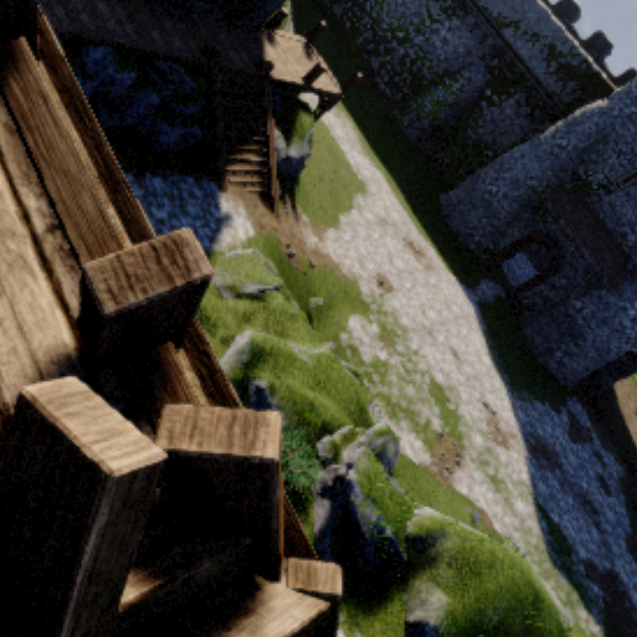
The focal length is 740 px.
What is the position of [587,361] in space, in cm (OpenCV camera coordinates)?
(1342, 193, 4360)

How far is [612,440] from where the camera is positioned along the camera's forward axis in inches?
1819

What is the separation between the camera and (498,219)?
44.5 m

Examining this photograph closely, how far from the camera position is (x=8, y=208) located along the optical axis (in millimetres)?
2089

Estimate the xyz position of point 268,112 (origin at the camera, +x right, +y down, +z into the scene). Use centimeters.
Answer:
(-193, -763, 2704)

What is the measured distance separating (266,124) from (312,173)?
8411 millimetres

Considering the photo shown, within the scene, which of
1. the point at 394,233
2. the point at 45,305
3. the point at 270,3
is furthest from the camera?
the point at 394,233

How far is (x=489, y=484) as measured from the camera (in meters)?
31.7

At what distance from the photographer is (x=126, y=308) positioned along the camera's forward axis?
1.71 m

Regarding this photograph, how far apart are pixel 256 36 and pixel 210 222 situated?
388 inches

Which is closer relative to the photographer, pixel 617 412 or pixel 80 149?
pixel 80 149

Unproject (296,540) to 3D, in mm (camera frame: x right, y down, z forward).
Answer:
(-87, 629, 2264)

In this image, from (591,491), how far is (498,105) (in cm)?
2241

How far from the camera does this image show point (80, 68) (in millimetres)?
19220

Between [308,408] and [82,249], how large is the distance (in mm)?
18676

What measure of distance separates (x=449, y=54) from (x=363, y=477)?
3676cm

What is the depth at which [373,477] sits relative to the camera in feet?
62.8

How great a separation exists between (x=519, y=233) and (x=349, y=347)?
1898cm

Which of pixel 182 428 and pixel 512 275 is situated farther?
pixel 512 275

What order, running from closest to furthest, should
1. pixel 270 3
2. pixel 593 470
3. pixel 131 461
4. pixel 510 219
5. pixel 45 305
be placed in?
pixel 131 461, pixel 45 305, pixel 270 3, pixel 593 470, pixel 510 219

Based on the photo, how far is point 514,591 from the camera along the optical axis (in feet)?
70.6

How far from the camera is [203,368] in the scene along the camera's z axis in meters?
2.36
